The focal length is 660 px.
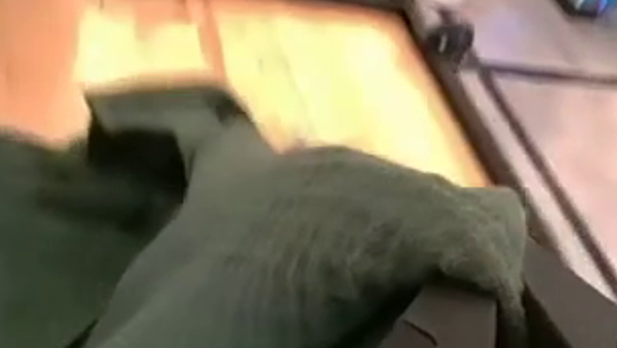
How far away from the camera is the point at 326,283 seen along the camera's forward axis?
0.10 meters

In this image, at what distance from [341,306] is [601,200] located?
2359mm

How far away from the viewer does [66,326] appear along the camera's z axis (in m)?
0.34

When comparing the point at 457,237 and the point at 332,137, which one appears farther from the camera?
the point at 332,137

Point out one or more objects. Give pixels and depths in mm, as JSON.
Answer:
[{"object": "green garment", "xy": [449, 235], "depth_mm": 89}]

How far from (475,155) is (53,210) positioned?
1.259 feet

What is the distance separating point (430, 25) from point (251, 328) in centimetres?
65.4

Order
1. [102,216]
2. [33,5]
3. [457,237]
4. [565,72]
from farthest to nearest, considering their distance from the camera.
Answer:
[565,72], [33,5], [102,216], [457,237]

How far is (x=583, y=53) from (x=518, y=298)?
10.259ft

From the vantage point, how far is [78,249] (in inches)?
14.63

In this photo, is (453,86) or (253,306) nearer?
(253,306)

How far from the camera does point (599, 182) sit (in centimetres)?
228.9

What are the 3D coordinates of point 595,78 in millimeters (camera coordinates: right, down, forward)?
(1284, -430, 2807)

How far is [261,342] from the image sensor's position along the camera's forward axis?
4.08 inches

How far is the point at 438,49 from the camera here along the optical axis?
0.71 metres

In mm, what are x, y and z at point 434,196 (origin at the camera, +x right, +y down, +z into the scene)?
(18, 3, 95)

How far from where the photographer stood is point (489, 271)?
0.274 feet

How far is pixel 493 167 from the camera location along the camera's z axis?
1.992 feet
